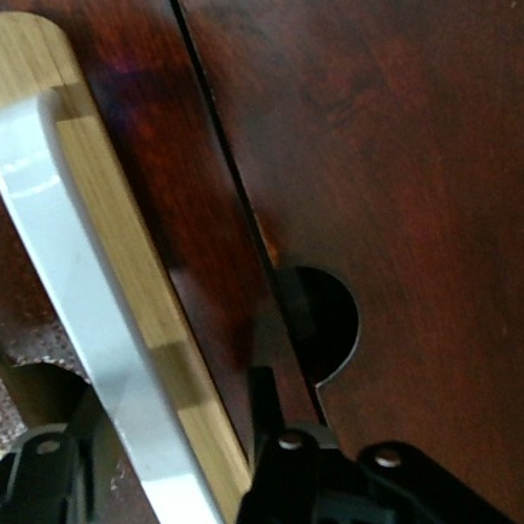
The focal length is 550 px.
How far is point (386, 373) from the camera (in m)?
0.174
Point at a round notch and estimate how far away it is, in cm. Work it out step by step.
Position in the image: (329, 319)
Opposite edges: (289, 331), (356, 309)
Apparent size = √((356 - 289)² + (331 - 309)²) = 71 px
Real size ≈ 2.2 cm
Distance from the camera = focal length · real size / apparent size = 550 · 2.2 / 71 = 17.0 cm
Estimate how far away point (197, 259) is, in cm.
15.6
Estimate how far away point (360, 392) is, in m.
0.175
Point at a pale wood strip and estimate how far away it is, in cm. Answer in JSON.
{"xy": [116, 225], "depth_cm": 14.6}
